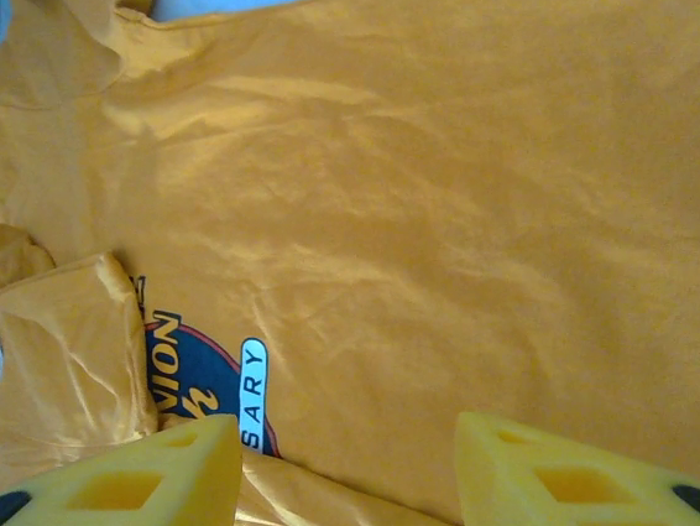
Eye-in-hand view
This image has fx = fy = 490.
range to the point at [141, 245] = 29.6 cm.
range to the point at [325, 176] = 22.6 cm.
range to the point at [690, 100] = 15.7 cm.
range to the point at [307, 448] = 23.5 cm.
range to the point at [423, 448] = 20.4 cm.
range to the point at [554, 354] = 18.1 cm.
